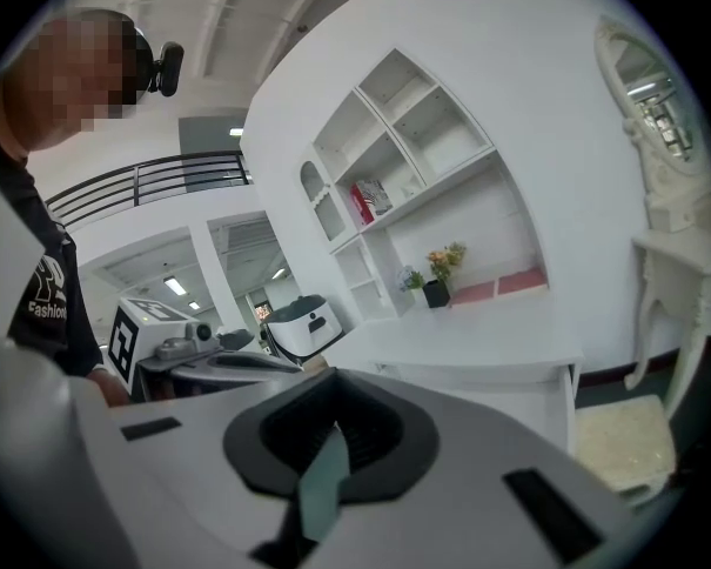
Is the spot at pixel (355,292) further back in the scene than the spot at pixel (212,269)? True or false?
false
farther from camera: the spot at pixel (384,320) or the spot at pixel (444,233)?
spot at pixel (384,320)
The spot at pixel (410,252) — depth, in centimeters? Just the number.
104.8
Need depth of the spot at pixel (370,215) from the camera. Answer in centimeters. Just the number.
93.7
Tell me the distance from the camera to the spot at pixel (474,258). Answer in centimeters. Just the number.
81.7
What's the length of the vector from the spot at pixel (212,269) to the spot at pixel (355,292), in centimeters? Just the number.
163.5
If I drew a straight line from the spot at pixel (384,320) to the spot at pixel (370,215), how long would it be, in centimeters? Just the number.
60.8
